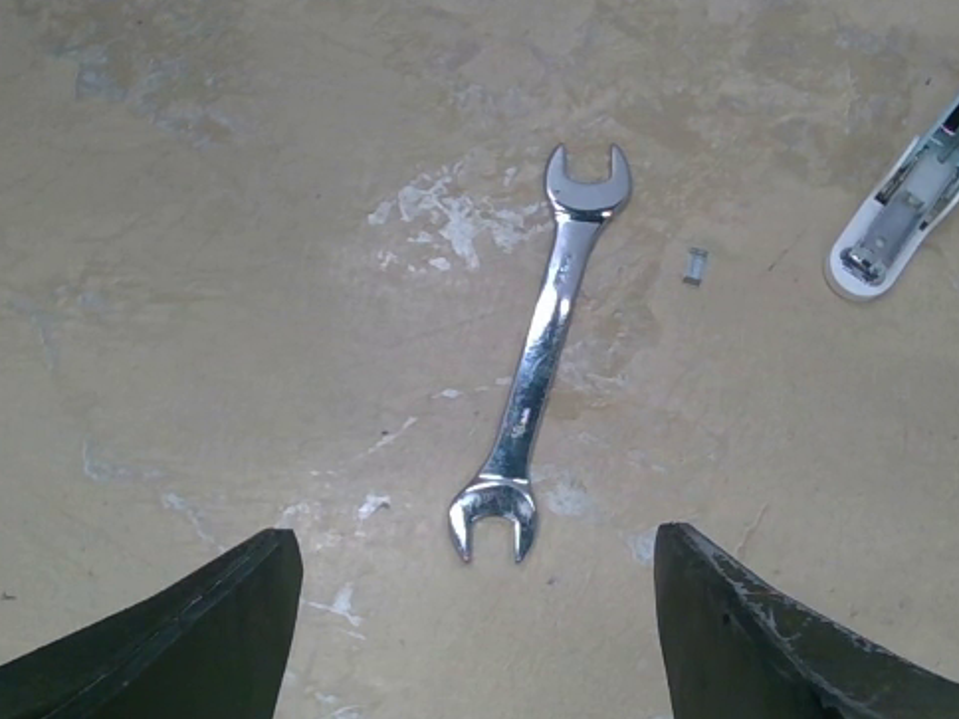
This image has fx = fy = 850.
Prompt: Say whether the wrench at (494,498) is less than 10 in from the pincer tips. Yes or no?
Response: Yes.

